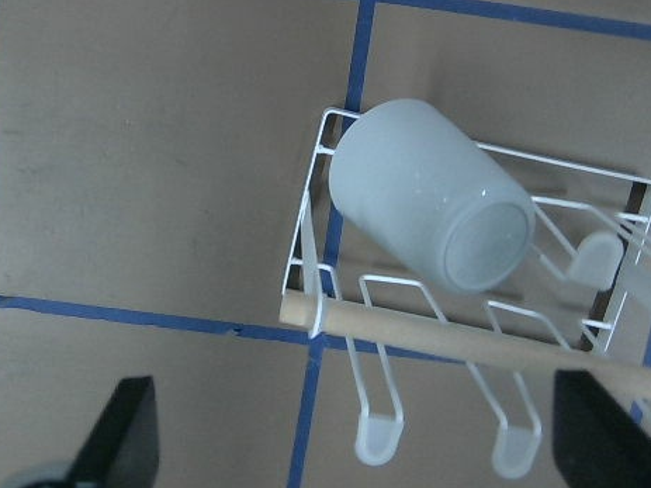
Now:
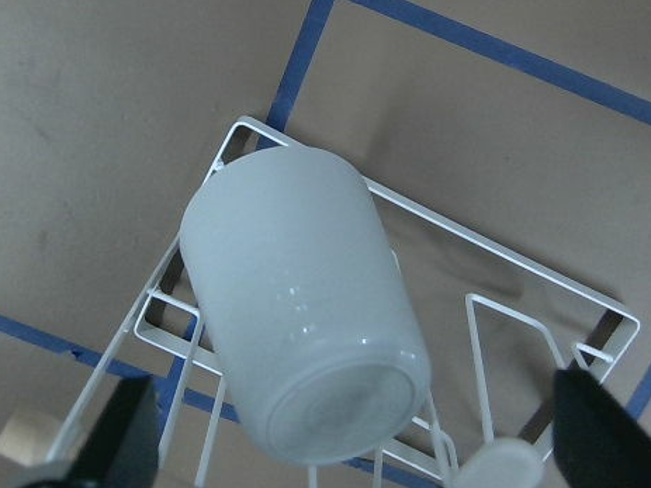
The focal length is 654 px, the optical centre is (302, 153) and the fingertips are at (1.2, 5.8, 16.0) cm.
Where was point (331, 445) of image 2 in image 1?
[485, 271]
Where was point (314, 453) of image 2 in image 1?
[476, 280]
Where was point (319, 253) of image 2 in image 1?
[436, 157]
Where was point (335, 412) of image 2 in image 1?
[482, 246]
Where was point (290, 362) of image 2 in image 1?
[444, 219]
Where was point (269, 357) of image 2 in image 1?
[429, 222]
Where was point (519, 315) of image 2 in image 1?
[570, 203]
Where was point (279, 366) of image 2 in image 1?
[438, 224]
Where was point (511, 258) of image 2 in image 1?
[551, 161]
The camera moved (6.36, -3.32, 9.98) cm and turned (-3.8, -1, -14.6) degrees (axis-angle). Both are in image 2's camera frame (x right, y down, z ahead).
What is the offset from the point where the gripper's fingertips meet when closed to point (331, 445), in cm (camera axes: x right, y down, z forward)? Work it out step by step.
Same point in image 1: (485, 271)
Lens distortion: small
Without the rotation = (485, 271) rotated by (3.8, 1, 14.6) degrees = (465, 271)
Shift in y = 271 - 445 = -174 px
Pixels from centre = 271 - 153 = 118 px
Depth = (focal length * move down - pixels from centre * move ahead) / shift = (654 * (-3.32) - 118 * 9.98) / (-174) = (-2171.28 - 1177.64) / (-174) = -3348.92 / (-174) = 19.2 cm
Right of the camera = (x - centre x) * depth / focal length = (331 - 302) * 19.2 / 654 = 0.9 cm
Down from the camera = (y - centre y) * depth / focal length = (445 - 153) * 19.2 / 654 = 8.6 cm
Offset = (right, down, depth) - fingertips = (0.9, 8.6, 19.2) - (1.2, 5.8, 16.0) = (-0.3, 2.8, 3.2) cm
Between the fingers? no
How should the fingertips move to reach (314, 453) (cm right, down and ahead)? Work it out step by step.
Same point in image 1: (476, 280)
Lens distortion: small
Without the rotation = (476, 280) rotated by (3.8, 1, 14.6) degrees = (454, 277)
Shift in y = 277 - 453 = -176 px
Pixels from centre = 277 - 153 = 124 px
Depth = (focal length * move down - pixels from centre * move ahead) / shift = (654 * (-3.32) - 124 * 9.98) / (-176) = (-2171.28 - 1237.52) / (-176) = -3408.8 / (-176) = 19.4 cm
Right of the camera = (x - centre x) * depth / focal length = (314 - 302) * 19.4 / 654 = 0.4 cm
Down from the camera = (y - centre y) * depth / focal length = (453 - 153) * 19.4 / 654 = 8.9 cm
Offset = (right, down, depth) - fingertips = (0.4, 8.9, 19.4) - (1.2, 5.8, 16.0) = (-0.8, 3.1, 3.4) cm
Between the fingers? no
